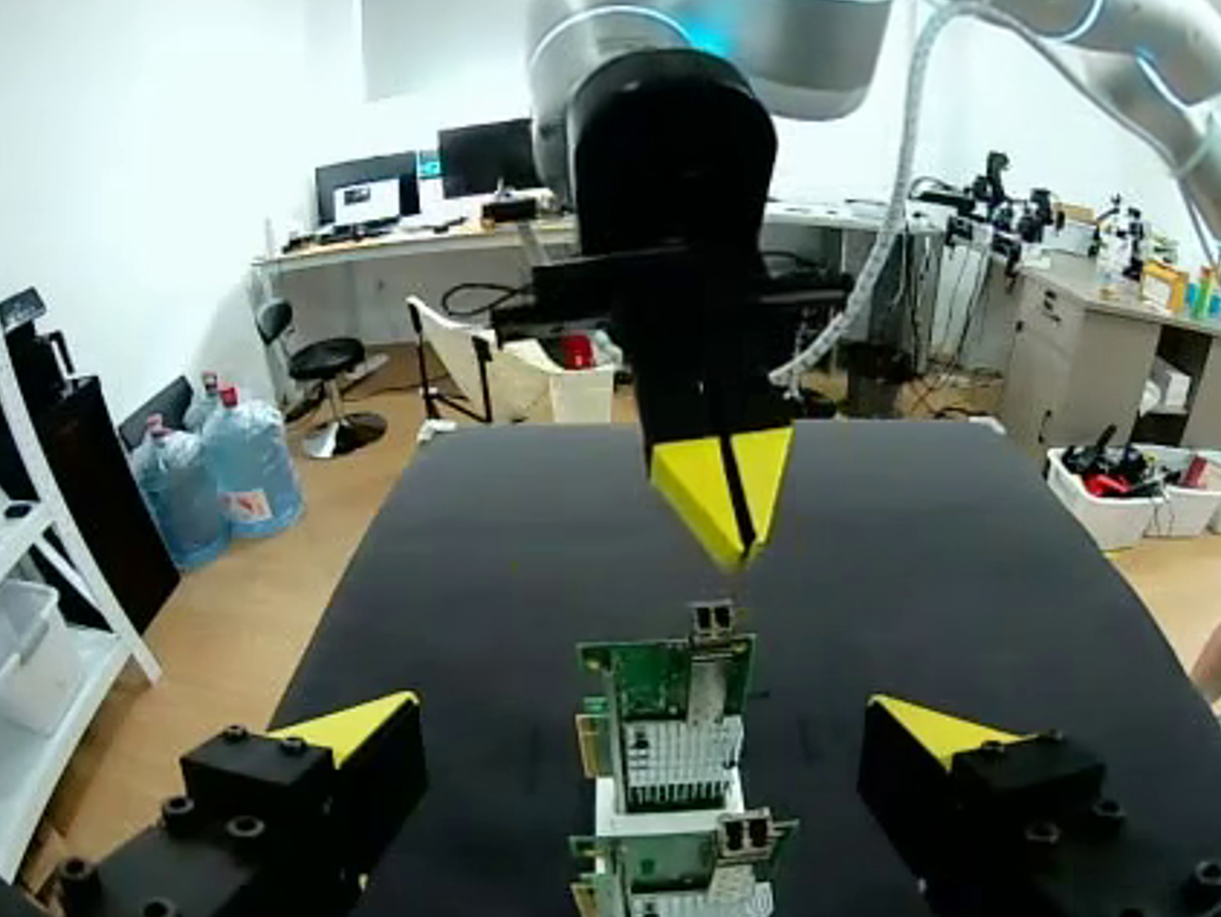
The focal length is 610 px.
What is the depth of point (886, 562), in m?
0.469
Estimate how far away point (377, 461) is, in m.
2.136
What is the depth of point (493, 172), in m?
2.475
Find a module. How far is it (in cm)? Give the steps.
Pixel: (664, 727)
Opposite edges: (583, 707), (742, 707)
Apparent size = 742 − 583 = 159 px
Actual size ≈ 6.5 cm
Distance = focal length × actual size ÷ apparent size = 610 × 6.5 ÷ 159 = 24.9 cm
